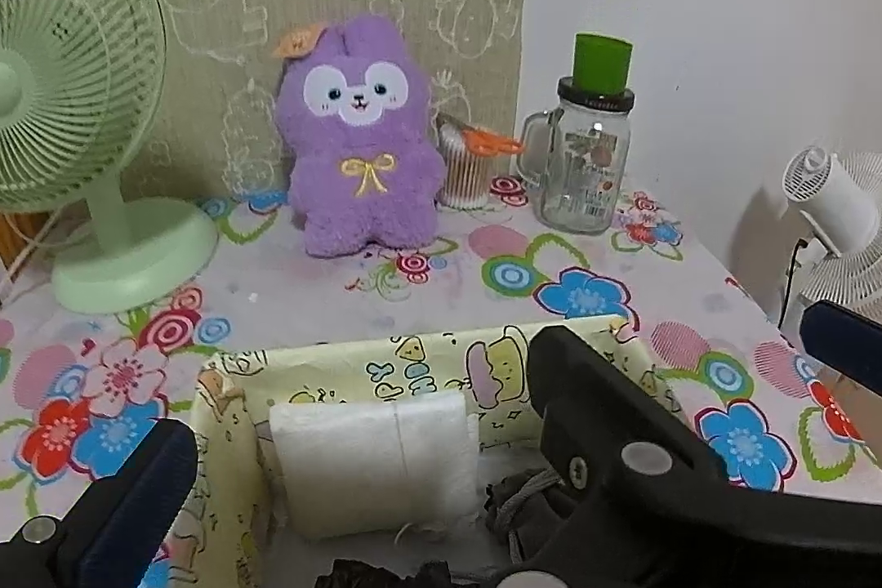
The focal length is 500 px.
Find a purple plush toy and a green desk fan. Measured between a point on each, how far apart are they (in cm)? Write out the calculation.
Purple plush toy: at (354, 102), depth ≈ 40.7 cm
Green desk fan: at (27, 43), depth ≈ 20.9 cm
Offset across the image ≈ 17.9 cm
Depth offset = 40.7 - 20.9 = 19.8 cm
Distance = √(offset across the image² + depth offset²) = √(17.9² + 19.8²) = 26.7 cm
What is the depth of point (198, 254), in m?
0.429
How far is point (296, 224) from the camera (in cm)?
48.4
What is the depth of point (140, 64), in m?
0.266
